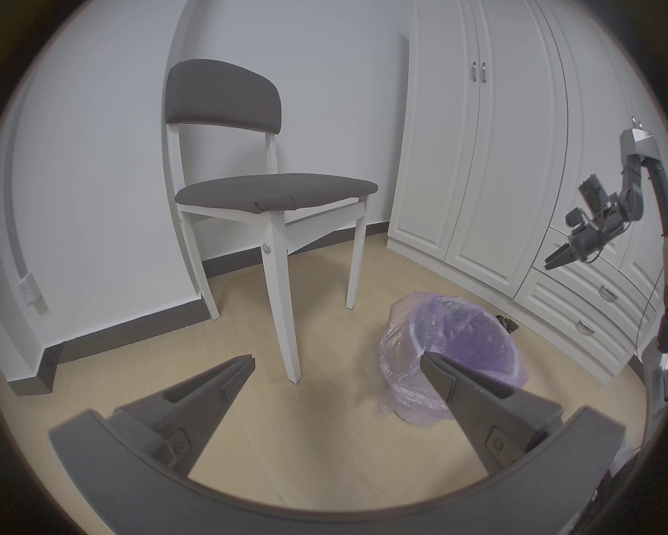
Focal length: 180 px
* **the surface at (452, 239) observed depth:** 794 mm.
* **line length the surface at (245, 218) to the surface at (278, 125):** 518 mm.
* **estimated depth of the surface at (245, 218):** 218 mm.
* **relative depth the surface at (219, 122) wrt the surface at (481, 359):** 68 mm.
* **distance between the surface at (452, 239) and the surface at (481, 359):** 676 mm.
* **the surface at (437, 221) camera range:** 830 mm.
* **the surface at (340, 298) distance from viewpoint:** 709 mm.
